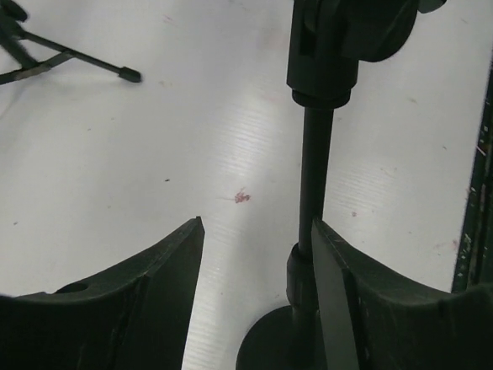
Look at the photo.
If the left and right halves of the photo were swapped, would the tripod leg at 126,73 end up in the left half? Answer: no
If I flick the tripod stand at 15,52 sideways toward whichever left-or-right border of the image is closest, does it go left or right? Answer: left
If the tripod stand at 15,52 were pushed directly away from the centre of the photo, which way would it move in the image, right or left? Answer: left
